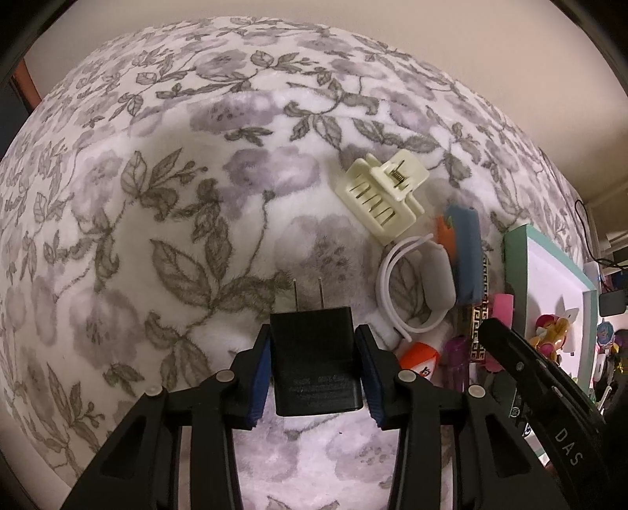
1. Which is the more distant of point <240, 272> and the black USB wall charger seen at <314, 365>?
Point <240, 272>
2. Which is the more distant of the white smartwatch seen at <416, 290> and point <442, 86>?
Point <442, 86>
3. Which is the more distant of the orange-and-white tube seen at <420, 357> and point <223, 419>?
The orange-and-white tube seen at <420, 357>
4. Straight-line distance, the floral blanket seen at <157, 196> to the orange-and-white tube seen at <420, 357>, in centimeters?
~20.0 cm
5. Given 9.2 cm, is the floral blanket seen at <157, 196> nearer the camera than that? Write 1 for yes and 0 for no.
0
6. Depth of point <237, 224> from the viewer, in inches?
~5.6 in
